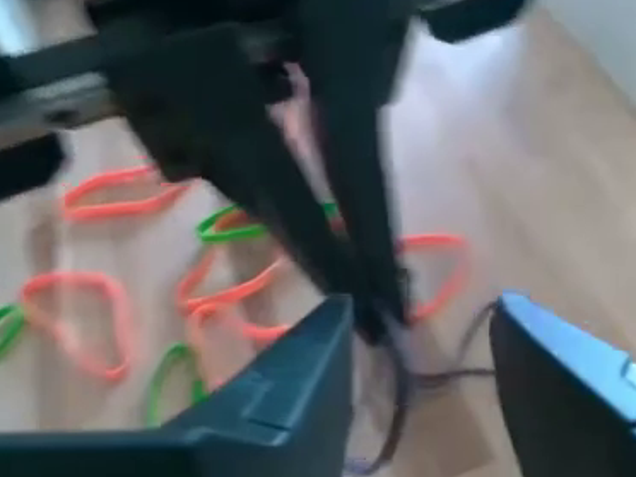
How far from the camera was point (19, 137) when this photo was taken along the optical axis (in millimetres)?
136

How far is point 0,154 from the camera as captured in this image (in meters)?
0.159

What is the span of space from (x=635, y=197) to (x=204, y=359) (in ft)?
0.837

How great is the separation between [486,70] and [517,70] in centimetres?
2.2

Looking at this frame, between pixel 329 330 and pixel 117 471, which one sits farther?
pixel 329 330

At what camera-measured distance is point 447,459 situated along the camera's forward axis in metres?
0.237

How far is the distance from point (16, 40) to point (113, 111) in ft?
0.932

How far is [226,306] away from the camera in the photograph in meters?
0.289

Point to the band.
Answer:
(397,400)

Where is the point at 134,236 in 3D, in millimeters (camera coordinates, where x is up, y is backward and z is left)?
(1, -320, 101)

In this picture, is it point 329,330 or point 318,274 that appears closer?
point 329,330

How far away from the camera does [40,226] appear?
1.083 ft

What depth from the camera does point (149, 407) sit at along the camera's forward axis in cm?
26.2

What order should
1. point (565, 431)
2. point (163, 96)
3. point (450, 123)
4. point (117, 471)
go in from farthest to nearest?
point (450, 123)
point (163, 96)
point (565, 431)
point (117, 471)

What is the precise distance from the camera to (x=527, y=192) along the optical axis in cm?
31.6

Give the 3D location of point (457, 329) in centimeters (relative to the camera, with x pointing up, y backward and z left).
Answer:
(-4.5, -27.1, -7.0)

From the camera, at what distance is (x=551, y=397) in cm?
7.4

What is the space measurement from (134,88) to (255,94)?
0.024 metres
